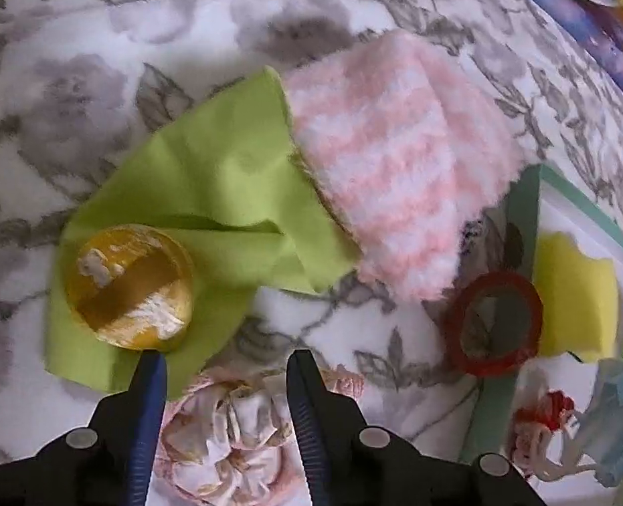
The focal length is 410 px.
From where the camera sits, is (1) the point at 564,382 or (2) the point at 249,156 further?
(1) the point at 564,382

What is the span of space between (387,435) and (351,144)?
103 millimetres

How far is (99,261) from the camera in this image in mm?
136

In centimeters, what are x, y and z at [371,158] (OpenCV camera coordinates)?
(2.3, -3.5, 15.0)

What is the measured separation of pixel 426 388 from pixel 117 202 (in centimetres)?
17.9

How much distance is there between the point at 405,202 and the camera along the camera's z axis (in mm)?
153

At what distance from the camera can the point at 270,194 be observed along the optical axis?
0.162 metres

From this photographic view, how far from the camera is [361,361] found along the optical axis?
7.70 inches

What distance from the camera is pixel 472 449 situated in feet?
0.668

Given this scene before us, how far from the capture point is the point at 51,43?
0.158 meters

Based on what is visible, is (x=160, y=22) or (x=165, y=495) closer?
(x=165, y=495)

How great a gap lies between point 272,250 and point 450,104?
10.4 centimetres

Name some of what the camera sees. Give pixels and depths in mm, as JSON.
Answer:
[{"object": "tray wall", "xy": [524, 212], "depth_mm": 231}, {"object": "green cloth", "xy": [199, 191], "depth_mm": 157}, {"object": "pink-and-cream fabric scrunchie", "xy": [226, 446], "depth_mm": 138}]

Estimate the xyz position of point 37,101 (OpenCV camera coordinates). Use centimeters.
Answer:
(-12.9, -7.6, 15.7)

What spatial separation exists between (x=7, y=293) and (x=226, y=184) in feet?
0.350

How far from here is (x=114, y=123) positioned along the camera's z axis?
0.170 metres

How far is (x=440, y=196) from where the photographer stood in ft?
0.514

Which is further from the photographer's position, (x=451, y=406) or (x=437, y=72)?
(x=451, y=406)
